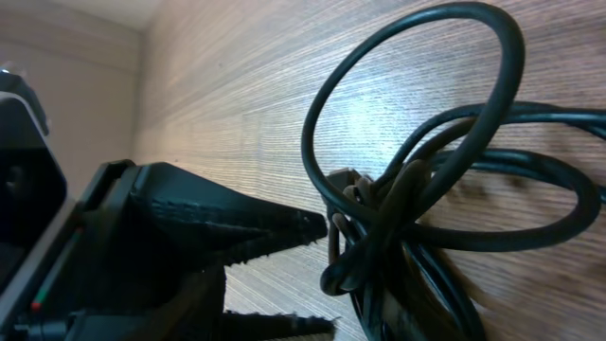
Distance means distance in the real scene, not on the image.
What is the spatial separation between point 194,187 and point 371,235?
0.074 m

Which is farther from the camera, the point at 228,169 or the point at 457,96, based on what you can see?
the point at 228,169

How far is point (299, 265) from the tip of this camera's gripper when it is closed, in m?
0.167

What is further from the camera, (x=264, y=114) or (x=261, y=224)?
(x=264, y=114)

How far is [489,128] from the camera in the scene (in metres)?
0.083

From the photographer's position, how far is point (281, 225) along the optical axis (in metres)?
0.124

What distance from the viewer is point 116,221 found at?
116 millimetres

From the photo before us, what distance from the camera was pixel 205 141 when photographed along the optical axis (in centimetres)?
42.6

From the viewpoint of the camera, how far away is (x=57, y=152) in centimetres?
72.9

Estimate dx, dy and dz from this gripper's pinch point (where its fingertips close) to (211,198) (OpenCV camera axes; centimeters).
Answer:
(-3.5, -2.3, 2.9)

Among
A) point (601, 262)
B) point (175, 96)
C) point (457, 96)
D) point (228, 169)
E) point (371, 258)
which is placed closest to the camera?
point (371, 258)

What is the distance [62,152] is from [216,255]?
0.796 metres

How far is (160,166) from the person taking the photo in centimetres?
13.2

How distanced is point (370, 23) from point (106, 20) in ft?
2.699

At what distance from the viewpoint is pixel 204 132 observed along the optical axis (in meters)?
0.431

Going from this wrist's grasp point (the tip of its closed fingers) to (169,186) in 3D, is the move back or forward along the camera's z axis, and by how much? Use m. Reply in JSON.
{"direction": "forward", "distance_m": 0.031}

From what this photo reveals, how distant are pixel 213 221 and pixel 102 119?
2.681 ft

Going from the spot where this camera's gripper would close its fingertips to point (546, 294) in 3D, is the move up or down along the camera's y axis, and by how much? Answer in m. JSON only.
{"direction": "down", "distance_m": 0.018}

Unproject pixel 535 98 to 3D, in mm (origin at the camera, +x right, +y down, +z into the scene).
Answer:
(105, -32, 135)

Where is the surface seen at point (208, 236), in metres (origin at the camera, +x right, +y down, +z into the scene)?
(-0.041, 0.030, 0.138)

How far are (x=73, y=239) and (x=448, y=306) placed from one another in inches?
6.60

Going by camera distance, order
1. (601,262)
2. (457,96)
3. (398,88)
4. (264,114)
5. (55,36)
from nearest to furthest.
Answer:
(601,262) → (457,96) → (398,88) → (264,114) → (55,36)

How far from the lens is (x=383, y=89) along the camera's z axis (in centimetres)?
19.9

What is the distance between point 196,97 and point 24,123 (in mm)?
396

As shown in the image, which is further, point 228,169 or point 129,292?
point 228,169

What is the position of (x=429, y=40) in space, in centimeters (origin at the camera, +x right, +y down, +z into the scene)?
(7.5, -7.5, 17.6)

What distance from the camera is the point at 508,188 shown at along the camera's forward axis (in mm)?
142
